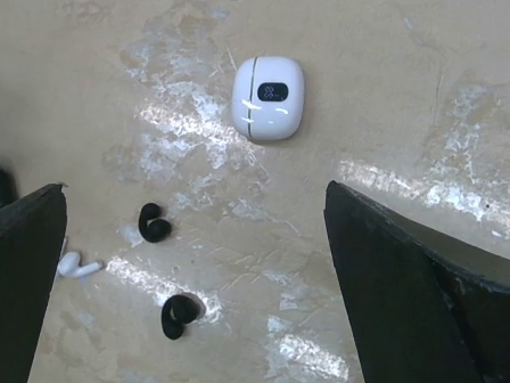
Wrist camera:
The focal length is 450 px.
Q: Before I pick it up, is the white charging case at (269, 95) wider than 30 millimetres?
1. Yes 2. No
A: 1.
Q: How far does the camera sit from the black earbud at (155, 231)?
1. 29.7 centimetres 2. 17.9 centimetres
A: 1.
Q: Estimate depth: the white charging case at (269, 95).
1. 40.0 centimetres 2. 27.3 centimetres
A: 2.
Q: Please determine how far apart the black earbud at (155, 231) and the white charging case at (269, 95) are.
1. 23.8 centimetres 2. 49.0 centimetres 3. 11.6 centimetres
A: 3.
